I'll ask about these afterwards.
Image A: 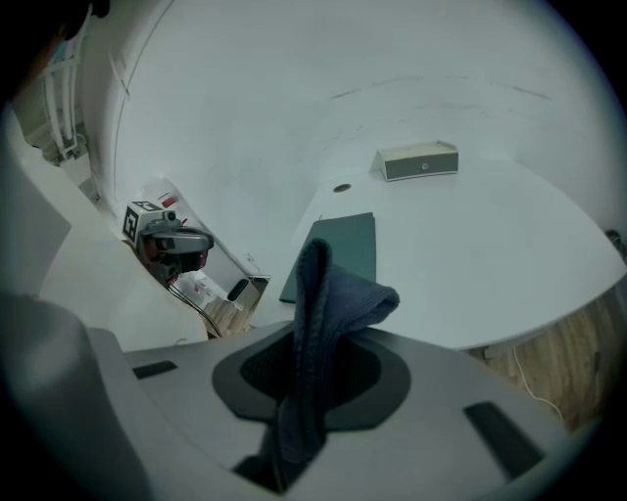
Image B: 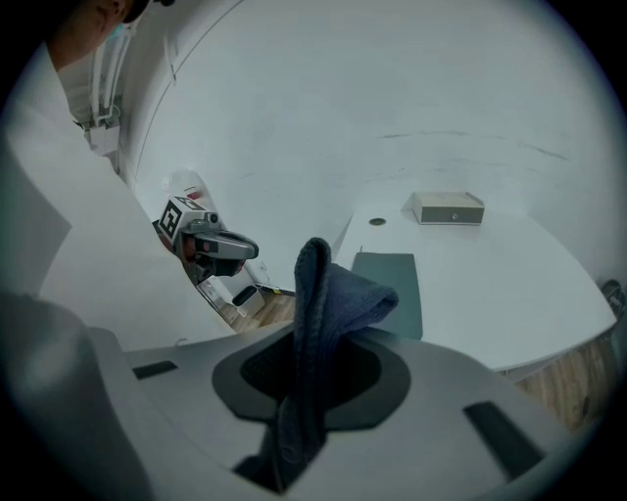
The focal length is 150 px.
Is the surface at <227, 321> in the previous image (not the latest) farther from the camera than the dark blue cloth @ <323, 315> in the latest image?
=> Yes.
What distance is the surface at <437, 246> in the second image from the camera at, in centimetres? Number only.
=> 33.2
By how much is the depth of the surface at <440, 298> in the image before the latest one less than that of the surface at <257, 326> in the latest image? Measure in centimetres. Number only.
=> 92.5
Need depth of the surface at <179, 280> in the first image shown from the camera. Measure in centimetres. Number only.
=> 118.8
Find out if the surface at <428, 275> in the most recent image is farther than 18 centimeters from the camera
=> Yes.
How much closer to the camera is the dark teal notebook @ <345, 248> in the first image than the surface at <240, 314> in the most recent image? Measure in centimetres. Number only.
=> 85.8
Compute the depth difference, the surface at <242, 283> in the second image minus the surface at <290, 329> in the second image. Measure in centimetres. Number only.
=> 113.9
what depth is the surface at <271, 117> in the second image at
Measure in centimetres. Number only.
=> 51.5
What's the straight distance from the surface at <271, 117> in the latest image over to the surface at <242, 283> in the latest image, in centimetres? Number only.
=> 122.6
